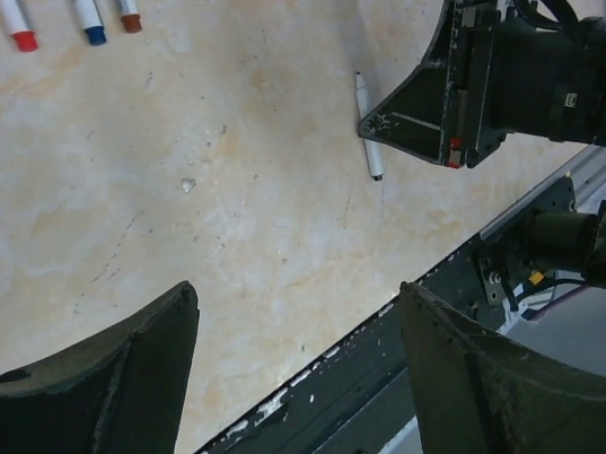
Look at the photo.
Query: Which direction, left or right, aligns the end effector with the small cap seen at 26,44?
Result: Looks like left.
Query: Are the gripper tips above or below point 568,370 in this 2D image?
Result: The gripper tips appear above point 568,370 in the 2D image.
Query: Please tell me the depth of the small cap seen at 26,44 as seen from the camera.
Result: That's 21.2 centimetres.
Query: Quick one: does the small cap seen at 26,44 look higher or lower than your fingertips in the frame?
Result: In the frame, the small cap seen at 26,44 appears higher than the fingertips.
